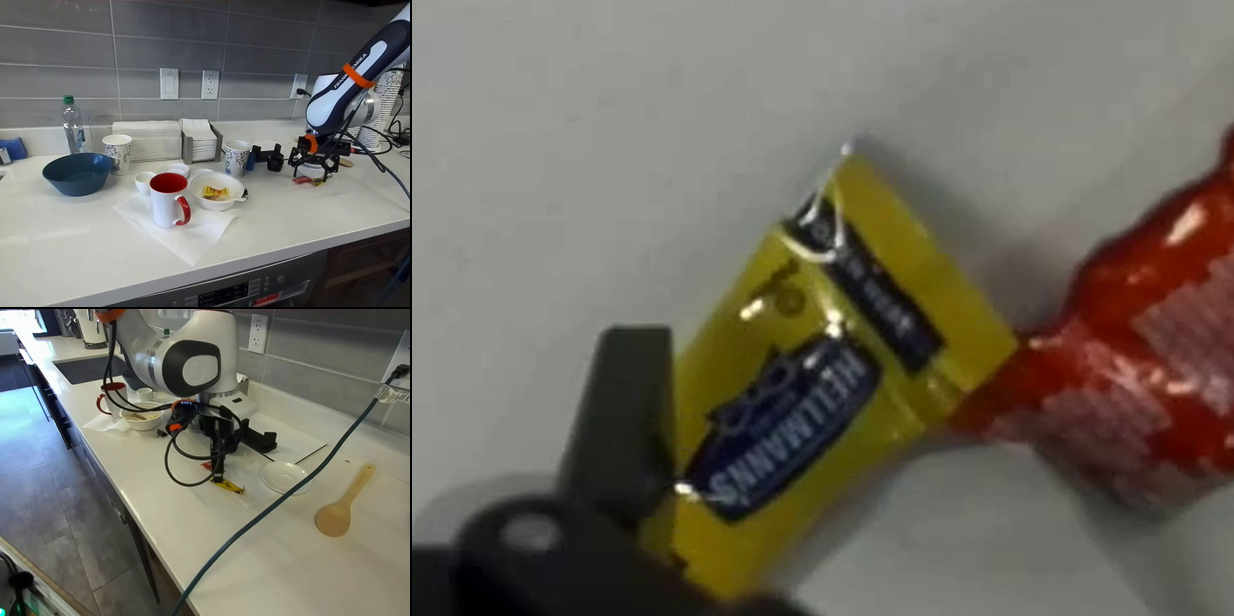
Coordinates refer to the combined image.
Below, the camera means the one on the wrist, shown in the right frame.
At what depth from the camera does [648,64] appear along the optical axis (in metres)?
0.16

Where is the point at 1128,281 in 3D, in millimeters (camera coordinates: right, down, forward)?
(32, -3, 158)

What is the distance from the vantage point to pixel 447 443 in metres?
0.18

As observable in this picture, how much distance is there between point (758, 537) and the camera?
0.17m

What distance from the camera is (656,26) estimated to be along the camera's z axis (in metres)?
0.16

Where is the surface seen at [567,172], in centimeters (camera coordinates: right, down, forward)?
(-2.8, -1.5, 16.7)

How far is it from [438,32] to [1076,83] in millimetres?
68

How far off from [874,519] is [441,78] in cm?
7.2

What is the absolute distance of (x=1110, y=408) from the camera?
16.3cm

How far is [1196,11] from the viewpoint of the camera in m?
0.15

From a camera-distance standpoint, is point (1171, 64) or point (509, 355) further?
point (509, 355)

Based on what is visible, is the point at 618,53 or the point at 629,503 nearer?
the point at 629,503

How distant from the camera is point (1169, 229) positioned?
15.6 centimetres

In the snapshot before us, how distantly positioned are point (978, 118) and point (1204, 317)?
3.2 centimetres

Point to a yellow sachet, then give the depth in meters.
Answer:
(798,400), 0.166 meters

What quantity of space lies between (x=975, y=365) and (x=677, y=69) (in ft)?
0.15

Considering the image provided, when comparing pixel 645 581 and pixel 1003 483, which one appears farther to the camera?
pixel 1003 483

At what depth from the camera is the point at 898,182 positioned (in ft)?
0.54
